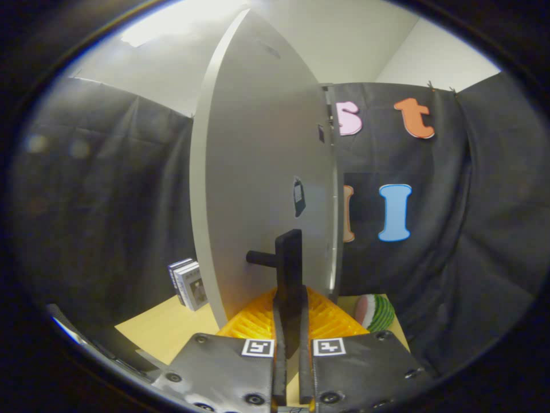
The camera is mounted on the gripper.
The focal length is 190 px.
<question>How far is it from the spot at pixel (349, 132) over to the table at (162, 330), in cm? Roughly is fine. Tell me briefly.</question>
<answer>I get 133 cm.</answer>
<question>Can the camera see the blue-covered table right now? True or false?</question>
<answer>false</answer>
<question>What is the distance between the camera and the spot at pixel (187, 309), in cm? Roughly is fine. Tell me briefly.</question>
<answer>That's 71 cm.</answer>
